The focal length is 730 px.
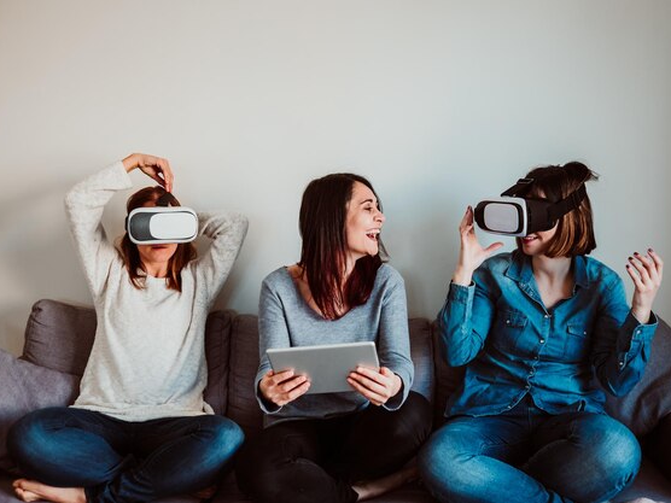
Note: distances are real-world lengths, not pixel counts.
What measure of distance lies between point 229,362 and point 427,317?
65 cm

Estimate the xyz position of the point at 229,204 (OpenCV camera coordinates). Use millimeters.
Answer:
(-347, -155, 2416)

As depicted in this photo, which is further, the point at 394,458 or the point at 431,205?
the point at 431,205

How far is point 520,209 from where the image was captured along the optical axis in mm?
1783

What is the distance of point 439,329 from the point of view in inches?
76.7

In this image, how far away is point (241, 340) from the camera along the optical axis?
7.36 feet

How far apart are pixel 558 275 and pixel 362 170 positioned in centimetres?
71

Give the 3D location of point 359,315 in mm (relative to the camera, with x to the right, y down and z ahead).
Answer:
(64, 174, 1994)

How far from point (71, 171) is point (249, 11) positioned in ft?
2.62

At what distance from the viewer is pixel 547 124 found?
2.24 meters

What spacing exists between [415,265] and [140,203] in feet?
2.87

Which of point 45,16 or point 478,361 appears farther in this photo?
point 45,16

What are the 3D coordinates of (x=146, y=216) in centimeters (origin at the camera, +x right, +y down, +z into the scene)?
(-51, -9, 197)

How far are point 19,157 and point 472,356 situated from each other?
165 cm

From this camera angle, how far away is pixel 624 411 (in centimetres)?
199

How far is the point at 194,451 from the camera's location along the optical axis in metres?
1.87

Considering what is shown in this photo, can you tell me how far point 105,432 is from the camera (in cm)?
198

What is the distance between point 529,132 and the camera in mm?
2251

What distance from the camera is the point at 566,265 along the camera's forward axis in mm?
1963

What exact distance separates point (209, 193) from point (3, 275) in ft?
2.64

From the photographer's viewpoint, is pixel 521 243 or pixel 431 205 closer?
pixel 521 243
